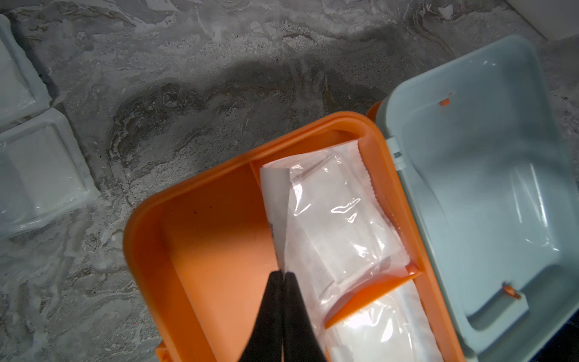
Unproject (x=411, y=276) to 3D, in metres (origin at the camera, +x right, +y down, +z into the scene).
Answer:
(0.081, 0.062, 0.128)

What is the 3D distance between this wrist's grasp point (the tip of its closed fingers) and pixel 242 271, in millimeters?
55

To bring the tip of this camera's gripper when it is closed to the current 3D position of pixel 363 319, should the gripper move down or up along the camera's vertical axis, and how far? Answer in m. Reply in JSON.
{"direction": "down", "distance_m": 0.048}

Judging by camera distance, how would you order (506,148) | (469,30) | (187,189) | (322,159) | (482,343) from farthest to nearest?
1. (469,30)
2. (506,148)
3. (482,343)
4. (322,159)
5. (187,189)

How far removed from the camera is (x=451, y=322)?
146 mm

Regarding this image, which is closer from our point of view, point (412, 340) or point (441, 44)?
point (412, 340)

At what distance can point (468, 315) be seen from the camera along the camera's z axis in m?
0.17

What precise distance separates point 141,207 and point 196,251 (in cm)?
4.5

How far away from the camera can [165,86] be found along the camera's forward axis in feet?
0.75

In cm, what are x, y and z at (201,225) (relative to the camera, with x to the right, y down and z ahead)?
(-5.5, 3.4, 13.4)

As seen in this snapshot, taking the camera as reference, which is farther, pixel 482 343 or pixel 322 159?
pixel 482 343

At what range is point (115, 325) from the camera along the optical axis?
0.23m

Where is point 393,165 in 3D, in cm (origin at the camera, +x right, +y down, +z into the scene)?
(6.6, -0.3, 12.3)

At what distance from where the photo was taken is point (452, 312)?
0.14 m

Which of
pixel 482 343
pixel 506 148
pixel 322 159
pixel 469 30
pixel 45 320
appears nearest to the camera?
pixel 322 159

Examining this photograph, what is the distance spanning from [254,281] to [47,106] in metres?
0.28

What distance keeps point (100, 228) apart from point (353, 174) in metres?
0.27

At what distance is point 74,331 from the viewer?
8.82 inches

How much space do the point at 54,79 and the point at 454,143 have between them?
39.4cm

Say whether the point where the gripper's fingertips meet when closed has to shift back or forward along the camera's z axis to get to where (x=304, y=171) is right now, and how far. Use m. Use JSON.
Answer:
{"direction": "forward", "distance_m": 0.034}

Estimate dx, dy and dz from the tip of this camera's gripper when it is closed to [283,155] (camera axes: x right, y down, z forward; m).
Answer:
(-0.001, -0.060, 0.026)

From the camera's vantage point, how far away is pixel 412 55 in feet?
0.85

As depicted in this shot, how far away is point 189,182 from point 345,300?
0.12m

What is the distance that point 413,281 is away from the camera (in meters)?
0.14

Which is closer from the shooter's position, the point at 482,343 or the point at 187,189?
the point at 187,189

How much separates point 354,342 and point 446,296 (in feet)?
0.23

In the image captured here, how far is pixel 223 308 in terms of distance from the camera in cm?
13.7
